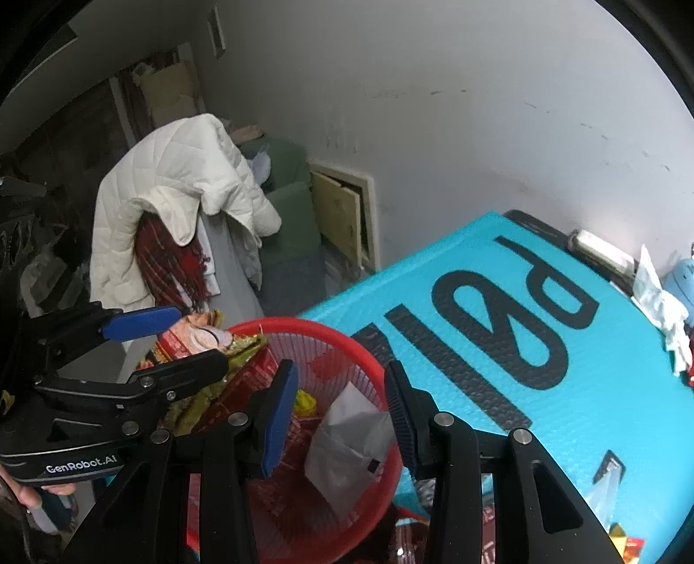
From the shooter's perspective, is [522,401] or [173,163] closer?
[522,401]

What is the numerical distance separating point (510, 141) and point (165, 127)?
74.0 centimetres

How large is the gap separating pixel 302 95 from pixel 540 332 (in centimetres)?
101.0

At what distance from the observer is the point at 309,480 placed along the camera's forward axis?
0.470ft

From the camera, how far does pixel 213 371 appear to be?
120 millimetres

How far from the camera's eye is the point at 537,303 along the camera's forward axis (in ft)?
0.804

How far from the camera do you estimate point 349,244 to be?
99.3 cm

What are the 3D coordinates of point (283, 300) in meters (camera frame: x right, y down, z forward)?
(-0.279, 0.081, 1.159)

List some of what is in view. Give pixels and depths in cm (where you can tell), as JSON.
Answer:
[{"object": "green-wrapped lollipop", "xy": [305, 401], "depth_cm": 18.2}, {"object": "red mesh basket", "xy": [377, 375]}, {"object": "teal table", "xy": [566, 383], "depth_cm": 17.3}, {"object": "grey pouch", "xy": [351, 440], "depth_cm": 12.8}]

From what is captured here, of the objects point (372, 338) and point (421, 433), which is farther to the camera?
point (372, 338)

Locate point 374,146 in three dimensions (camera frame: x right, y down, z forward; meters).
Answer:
(0.078, -0.377, 0.681)

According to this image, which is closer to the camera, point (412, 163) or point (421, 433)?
point (421, 433)

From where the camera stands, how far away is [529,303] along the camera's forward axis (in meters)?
0.247

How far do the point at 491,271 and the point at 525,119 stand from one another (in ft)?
0.962

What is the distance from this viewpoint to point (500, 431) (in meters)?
0.162

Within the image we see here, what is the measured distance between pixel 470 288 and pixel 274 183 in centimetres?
89.5

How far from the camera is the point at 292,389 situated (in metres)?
0.101

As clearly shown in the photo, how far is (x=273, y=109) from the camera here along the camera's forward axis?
1047 millimetres
